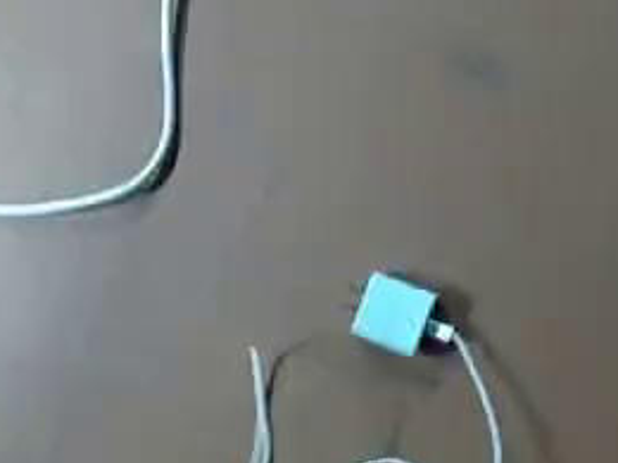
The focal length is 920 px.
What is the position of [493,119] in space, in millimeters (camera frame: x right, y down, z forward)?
(116, -70, 577)

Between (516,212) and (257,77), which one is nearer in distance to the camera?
(516,212)

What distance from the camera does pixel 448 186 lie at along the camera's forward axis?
584mm

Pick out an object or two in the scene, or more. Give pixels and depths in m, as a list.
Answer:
- teal phone charger (398, 314): 0.564 m

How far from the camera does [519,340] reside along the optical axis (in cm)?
57.1

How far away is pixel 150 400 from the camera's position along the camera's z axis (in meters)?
0.629

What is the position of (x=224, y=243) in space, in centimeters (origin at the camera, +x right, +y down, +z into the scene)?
(-5.5, 0.8, 61.8)

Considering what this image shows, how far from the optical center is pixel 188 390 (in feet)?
2.043

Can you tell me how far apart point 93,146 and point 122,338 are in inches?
5.21

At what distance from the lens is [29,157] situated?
651 millimetres

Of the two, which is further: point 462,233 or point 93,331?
point 93,331

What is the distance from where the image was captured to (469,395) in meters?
0.578

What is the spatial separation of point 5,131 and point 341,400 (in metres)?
0.297

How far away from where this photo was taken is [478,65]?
1.902 ft

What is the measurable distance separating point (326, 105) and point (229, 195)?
0.088m

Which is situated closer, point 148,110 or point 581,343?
point 581,343

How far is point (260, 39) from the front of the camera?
0.614 metres

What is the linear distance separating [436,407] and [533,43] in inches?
9.34
